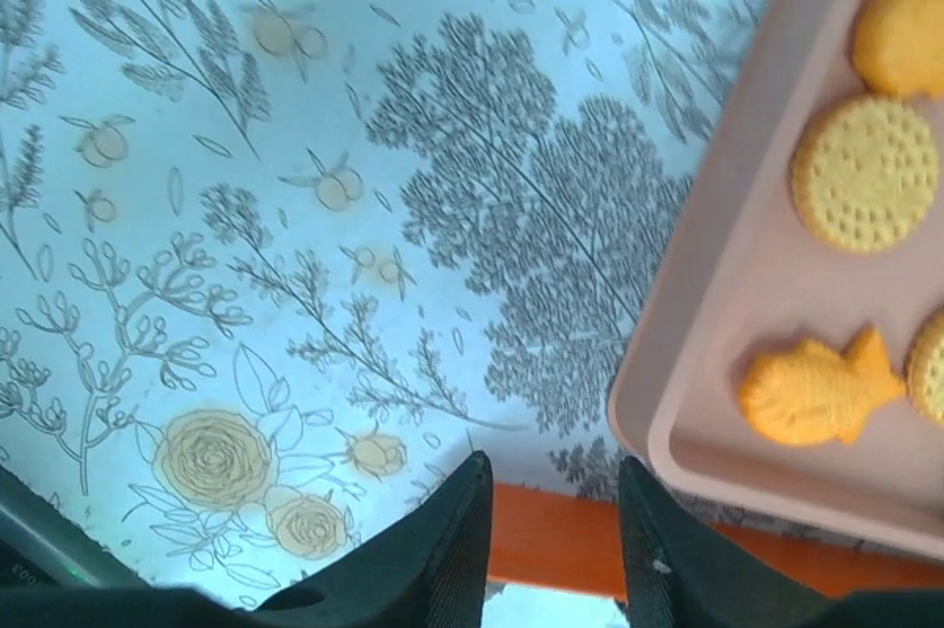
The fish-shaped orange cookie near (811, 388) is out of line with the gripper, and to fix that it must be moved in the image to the left.
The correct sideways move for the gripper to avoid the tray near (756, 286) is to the left.
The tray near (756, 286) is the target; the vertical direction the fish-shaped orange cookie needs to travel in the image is up.
